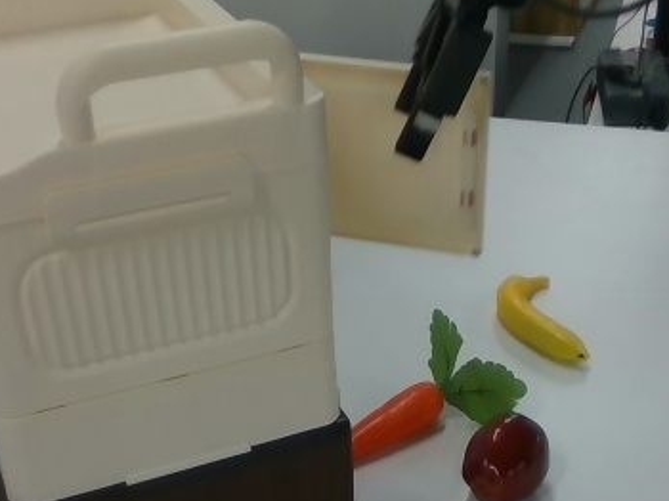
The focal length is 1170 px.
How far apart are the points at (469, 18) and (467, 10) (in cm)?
0.6
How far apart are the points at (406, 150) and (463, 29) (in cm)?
9.8
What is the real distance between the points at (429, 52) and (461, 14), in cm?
3.4
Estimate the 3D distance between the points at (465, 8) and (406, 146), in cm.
9.9
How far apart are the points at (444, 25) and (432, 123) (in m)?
0.067
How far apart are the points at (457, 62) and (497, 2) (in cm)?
5.3
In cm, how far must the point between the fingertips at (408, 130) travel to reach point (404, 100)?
4.4
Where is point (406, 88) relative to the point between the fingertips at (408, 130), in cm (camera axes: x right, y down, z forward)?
0.0, -3.9, 2.6
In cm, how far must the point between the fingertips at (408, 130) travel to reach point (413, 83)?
4.9
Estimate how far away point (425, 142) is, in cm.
81.7
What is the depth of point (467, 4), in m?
0.783
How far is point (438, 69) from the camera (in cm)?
77.3
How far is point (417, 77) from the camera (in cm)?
89.1
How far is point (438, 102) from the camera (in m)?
0.784
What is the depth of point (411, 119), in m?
0.816
